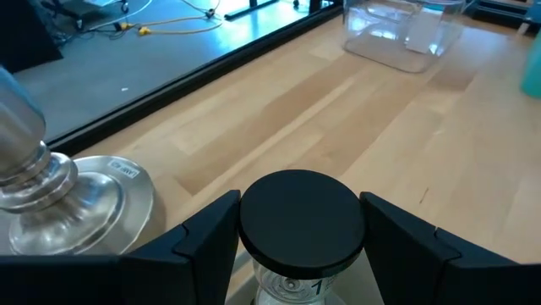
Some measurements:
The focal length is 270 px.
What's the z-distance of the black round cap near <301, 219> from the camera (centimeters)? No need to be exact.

9 cm.

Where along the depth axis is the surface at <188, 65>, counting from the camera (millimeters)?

2142 mm.

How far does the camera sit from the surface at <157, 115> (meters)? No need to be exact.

0.36 m.

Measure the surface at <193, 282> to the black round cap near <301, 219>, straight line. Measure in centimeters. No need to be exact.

4 cm.

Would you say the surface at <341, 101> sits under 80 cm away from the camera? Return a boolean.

True

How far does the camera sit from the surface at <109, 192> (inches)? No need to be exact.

9 in.

